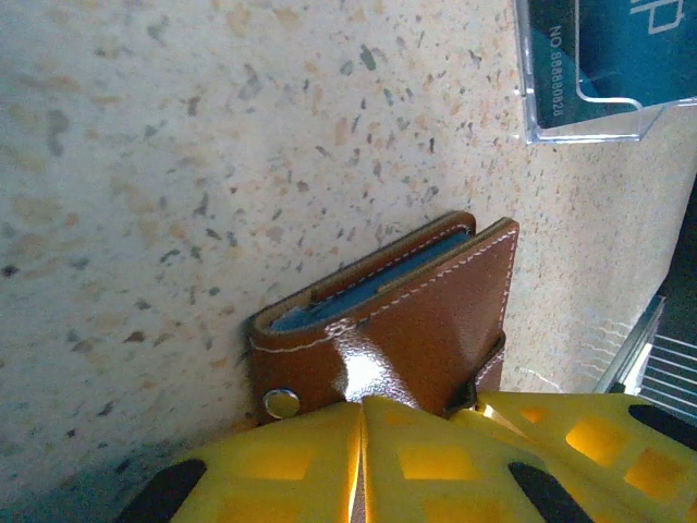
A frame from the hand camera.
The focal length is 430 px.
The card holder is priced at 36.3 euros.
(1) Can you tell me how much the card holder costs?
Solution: 36.3 euros
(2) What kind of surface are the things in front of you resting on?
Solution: They are on a pale, speckled stone-like surface.
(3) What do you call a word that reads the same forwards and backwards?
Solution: A word that reads the same both ways is called a palindrome.
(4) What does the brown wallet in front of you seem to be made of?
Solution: Leather, by the look of it
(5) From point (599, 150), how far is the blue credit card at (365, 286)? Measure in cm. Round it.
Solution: 17
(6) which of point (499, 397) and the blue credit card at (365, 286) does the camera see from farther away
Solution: point (499, 397)
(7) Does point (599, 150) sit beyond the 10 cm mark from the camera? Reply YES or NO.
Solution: YES
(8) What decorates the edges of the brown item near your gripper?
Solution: A line of light-coloured stitching runs along its edges.
